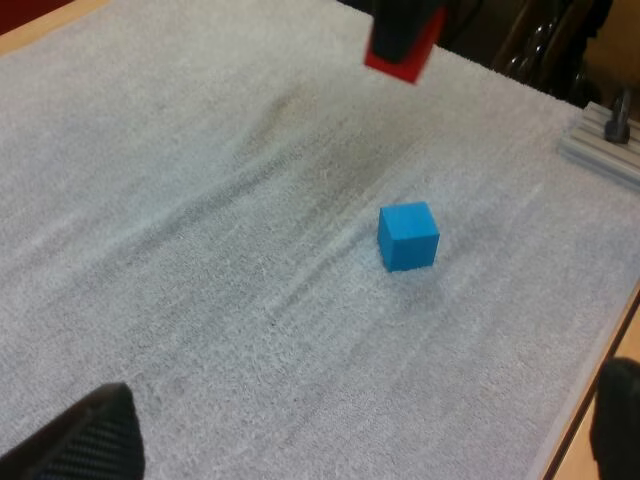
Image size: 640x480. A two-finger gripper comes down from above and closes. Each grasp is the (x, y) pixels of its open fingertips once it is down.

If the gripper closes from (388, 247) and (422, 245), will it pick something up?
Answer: No

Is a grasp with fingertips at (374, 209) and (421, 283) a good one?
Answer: Yes

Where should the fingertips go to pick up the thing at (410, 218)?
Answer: [[370, 249], [440, 243]]

